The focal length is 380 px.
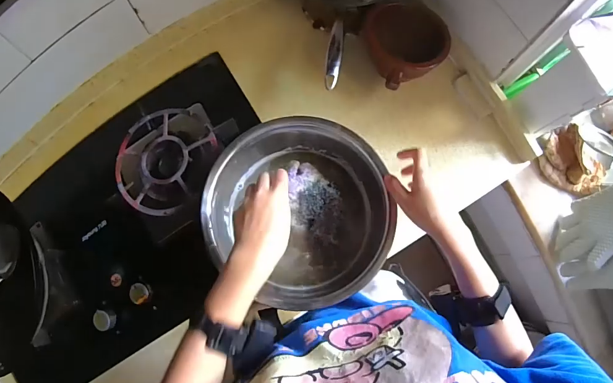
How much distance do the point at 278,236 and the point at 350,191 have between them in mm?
195

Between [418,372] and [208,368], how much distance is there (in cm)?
21.9

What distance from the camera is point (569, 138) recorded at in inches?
28.67

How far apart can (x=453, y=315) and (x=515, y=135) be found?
1.395 ft

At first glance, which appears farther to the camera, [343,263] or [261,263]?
[343,263]

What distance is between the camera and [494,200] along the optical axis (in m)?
0.850

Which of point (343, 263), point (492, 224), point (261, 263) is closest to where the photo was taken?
point (261, 263)

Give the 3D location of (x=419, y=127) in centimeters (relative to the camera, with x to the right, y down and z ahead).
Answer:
(21.0, -12.6, 69.4)

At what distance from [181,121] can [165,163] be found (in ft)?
0.351

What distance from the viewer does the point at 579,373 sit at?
0.703ft

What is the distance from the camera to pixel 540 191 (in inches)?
29.61

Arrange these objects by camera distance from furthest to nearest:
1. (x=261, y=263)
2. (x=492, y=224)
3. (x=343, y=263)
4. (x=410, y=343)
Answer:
(x=492, y=224) → (x=343, y=263) → (x=261, y=263) → (x=410, y=343)

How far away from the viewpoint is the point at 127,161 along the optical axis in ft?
2.133

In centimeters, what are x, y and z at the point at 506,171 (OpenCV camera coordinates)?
(38.8, -5.0, 67.3)

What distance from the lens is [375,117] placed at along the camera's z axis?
69.4 cm

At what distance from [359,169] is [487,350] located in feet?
1.104

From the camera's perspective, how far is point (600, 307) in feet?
2.151

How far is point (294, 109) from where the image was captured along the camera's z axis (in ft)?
2.258

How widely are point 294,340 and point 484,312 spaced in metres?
0.227

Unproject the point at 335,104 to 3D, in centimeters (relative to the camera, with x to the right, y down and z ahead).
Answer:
(5.1, -16.3, 69.7)

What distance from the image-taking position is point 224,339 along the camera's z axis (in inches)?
14.56

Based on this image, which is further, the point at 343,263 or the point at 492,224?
the point at 492,224
